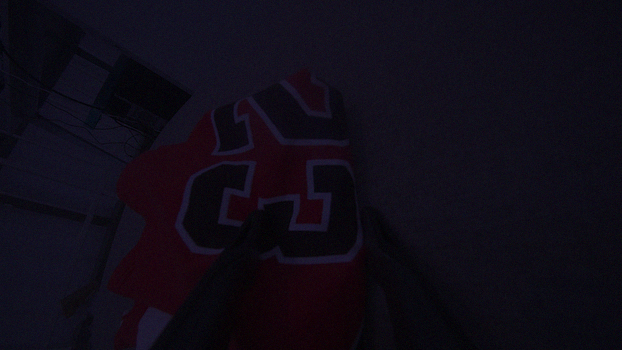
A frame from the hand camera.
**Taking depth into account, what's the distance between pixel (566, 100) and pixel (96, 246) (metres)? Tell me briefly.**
Looks like 2.355 meters.

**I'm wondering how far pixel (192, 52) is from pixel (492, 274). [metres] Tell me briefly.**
The distance is about 0.832 meters.

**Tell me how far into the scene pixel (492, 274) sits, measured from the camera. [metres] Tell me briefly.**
Roughly 0.075 meters from the viewpoint.

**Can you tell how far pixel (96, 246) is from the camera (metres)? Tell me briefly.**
Maybe 1.708 meters.

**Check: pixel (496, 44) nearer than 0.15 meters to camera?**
Yes.

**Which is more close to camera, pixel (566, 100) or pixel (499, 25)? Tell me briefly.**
Pixel (566, 100) is closest.

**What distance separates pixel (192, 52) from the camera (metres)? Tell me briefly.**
Around 0.668 meters.

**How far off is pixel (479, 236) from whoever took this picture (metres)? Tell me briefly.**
It's 0.079 meters away.

